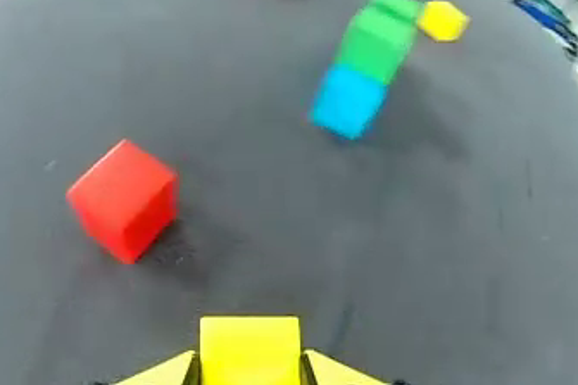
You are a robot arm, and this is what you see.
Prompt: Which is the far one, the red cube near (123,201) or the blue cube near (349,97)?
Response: It would be the blue cube.

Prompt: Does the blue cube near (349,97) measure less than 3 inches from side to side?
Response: yes

